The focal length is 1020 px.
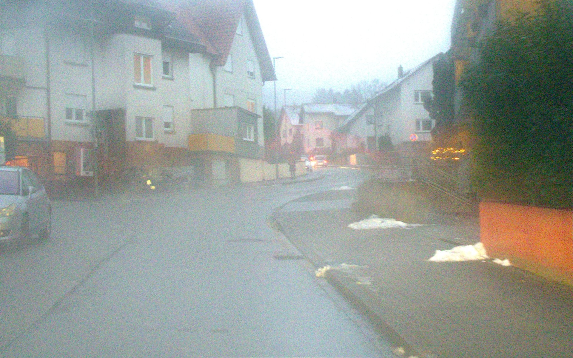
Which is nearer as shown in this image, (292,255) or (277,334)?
(277,334)

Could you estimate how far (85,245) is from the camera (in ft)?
61.7

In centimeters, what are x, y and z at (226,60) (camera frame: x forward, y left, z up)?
(6689, 379, 746)

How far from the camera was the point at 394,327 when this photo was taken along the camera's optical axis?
895 cm

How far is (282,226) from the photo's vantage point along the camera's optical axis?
2421cm

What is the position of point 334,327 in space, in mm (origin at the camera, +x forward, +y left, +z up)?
(9556, -462, -1409)

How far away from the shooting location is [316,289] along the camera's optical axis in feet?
39.8

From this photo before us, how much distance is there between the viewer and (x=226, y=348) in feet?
27.5

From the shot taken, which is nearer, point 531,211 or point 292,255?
point 531,211

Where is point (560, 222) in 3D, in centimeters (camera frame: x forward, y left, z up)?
(1110, -299, -51)

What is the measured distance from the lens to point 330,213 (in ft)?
86.8

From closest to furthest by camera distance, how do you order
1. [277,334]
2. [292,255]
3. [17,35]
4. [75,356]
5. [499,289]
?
[75,356]
[277,334]
[499,289]
[292,255]
[17,35]

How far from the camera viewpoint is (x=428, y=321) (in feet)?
30.1

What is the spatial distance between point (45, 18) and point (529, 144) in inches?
1455

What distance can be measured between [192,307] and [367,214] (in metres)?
15.0

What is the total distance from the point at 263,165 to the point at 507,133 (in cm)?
4895

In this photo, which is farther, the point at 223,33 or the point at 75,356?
the point at 223,33

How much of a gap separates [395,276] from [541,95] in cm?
289

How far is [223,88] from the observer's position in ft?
220

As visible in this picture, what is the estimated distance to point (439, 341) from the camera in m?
8.14

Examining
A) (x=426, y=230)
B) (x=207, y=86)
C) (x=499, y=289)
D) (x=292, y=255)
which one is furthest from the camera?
(x=207, y=86)

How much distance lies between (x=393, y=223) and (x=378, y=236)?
132 cm

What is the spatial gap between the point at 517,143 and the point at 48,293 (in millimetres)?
5980
